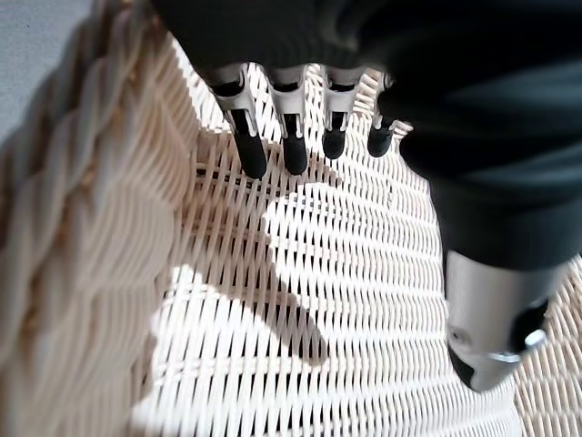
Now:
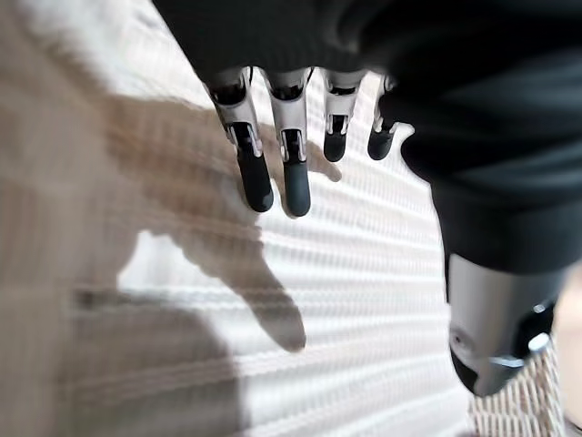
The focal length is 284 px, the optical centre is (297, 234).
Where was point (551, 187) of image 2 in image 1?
on the gripper
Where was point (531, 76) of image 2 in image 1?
on the gripper
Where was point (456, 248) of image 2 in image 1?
on the gripper
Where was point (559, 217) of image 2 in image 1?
on the gripper
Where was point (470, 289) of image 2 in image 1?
on the gripper
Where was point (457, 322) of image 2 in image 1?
on the gripper
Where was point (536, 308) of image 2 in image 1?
on the gripper
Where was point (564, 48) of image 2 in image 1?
on the gripper
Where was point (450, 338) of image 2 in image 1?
on the gripper
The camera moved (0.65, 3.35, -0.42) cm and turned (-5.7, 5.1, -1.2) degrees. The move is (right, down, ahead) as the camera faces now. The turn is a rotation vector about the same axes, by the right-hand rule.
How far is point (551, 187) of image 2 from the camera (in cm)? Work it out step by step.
Match in image 1: it moves with the camera, so can't triangulate
Depth ≈ 4.8 cm
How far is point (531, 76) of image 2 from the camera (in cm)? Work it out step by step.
Match in image 1: it moves with the camera, so can't triangulate
Depth ≈ 4.0 cm
